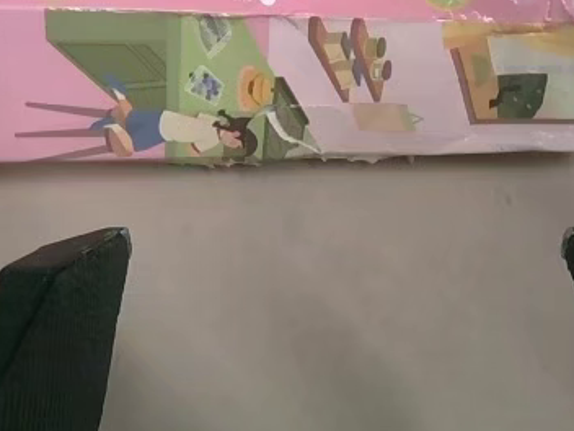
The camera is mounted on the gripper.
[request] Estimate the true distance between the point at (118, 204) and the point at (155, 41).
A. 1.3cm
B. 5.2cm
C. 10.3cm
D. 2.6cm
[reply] B
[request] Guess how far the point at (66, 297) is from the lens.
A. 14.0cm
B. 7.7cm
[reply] B
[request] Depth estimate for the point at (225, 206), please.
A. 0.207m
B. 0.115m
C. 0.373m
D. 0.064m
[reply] A
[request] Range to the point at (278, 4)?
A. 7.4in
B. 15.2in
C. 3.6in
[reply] A
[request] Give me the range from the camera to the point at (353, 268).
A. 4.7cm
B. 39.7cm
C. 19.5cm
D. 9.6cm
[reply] C
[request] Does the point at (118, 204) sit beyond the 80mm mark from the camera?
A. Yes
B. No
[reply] A
